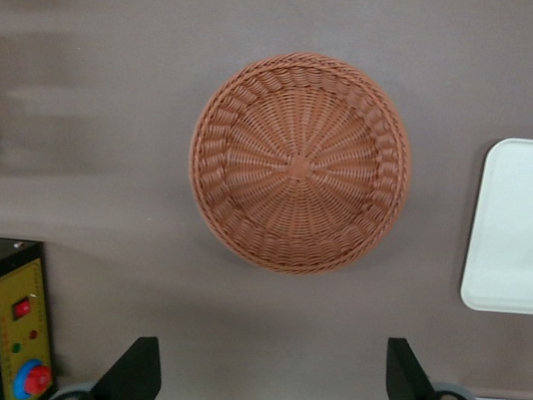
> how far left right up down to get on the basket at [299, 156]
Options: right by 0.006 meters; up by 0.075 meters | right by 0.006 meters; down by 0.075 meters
right by 0.006 meters; up by 0.075 meters
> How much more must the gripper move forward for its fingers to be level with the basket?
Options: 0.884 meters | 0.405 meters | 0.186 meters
0.405 meters
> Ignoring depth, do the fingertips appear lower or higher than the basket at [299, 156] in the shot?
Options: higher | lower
lower
